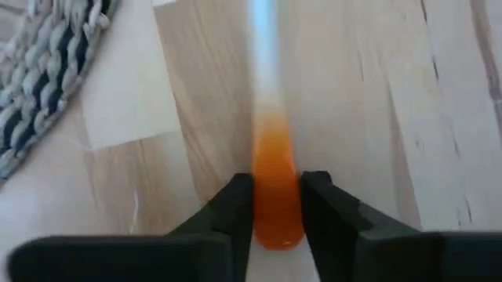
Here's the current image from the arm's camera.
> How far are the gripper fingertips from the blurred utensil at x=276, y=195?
18 mm
